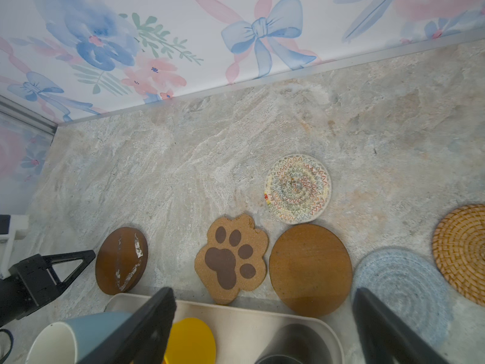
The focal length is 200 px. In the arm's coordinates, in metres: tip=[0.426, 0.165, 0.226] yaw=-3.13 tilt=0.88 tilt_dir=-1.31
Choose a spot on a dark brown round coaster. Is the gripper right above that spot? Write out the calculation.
Dark brown round coaster: pixel (122, 255)
Spot straight below the gripper: (305, 277)
Error right in the image ≈ -0.324 m
Error up in the image ≈ 0.034 m
Image right, in the arm's axes = (cos(yaw), sin(yaw)) = (cos(-3.13), sin(-3.13)) = (-1.000, -0.012)
Image up, in the arm's axes = (-sin(yaw), cos(yaw)) = (0.012, -1.000)
Move = error right × image right + error up × image up = -0.324 × (-1.000, -0.012) + 0.034 × (0.012, -1.000) = (0.324, -0.030) m
Target = tip + move = (0.426, 0.165) + (0.324, -0.030) = (0.750, 0.135) m
Length of the move = √(0.324² + (-0.030)²) = 0.325 m
Lined up (within 0.02 m)? 0.325 ≥ 0.02, so no
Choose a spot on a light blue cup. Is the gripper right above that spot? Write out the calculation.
Light blue cup: pixel (94, 326)
Spot straight below the gripper: (305, 277)
Error right in the image ≈ -0.268 m
Error up in the image ≈ -0.053 m
Image right, in the arm's axes = (cos(yaw), sin(yaw)) = (cos(-3.13), sin(-3.13)) = (-1.000, -0.012)
Image up, in the arm's axes = (-sin(yaw), cos(yaw)) = (0.012, -1.000)
Move = error right × image right + error up × image up = -0.268 × (-1.000, -0.012) + (-0.053) × (0.012, -1.000) = (0.267, 0.056) m
Target = tip + move = (0.426, 0.165) + (0.267, 0.056) = (0.693, 0.221) m
Length of the move = √(0.267² + 0.056²) = 0.273 m
Lined up (within 0.02 m)? 0.273 ≥ 0.02, so no
